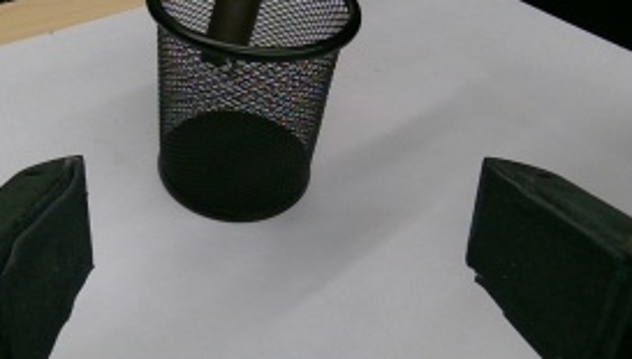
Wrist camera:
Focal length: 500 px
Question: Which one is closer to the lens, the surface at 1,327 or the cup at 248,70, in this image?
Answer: The surface at 1,327

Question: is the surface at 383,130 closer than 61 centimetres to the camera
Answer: Yes

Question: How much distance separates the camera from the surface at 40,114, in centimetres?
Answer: 27.8 centimetres

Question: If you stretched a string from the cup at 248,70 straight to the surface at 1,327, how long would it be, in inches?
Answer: 5.5 inches

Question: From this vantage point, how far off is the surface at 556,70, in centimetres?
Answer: 42.1 centimetres

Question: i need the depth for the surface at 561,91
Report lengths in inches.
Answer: 15.7 inches

